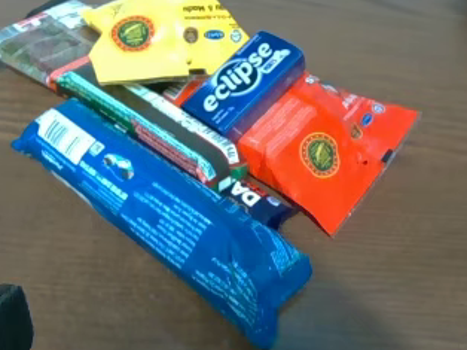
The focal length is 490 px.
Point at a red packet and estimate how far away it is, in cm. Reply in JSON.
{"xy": [319, 148], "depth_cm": 29.4}
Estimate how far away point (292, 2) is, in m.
0.493
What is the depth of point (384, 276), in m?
0.267
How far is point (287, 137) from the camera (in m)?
0.296
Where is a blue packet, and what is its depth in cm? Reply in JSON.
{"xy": [222, 250], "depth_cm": 22.7}
